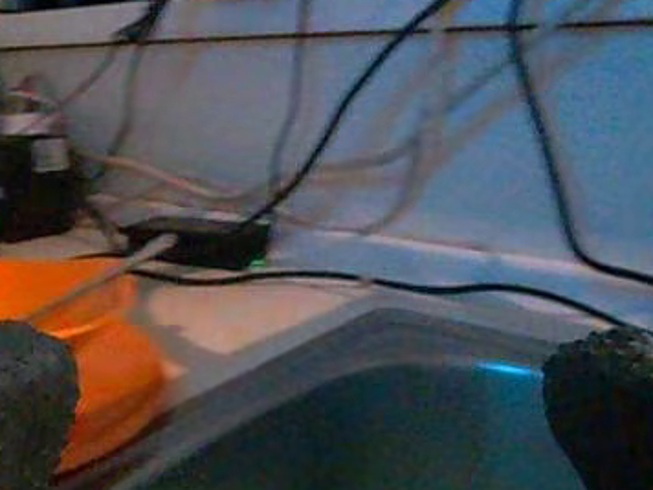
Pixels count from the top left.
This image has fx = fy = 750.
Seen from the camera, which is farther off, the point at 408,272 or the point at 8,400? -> point at 408,272
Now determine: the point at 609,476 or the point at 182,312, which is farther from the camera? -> point at 182,312
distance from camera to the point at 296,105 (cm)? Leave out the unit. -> 62.5
